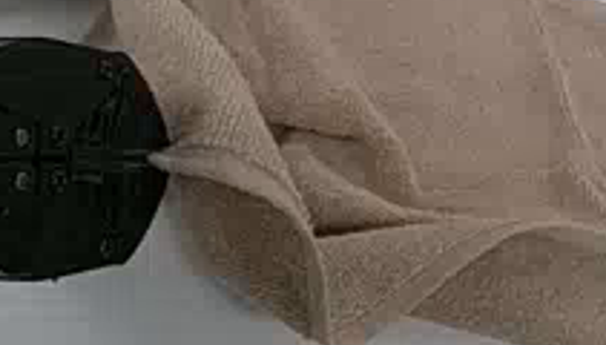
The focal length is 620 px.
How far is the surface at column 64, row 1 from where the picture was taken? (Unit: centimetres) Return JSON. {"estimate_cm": 32.4}
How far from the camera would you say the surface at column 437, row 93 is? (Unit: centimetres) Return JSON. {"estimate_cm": 35.9}
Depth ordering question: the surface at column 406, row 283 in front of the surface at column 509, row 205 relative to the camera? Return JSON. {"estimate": true}
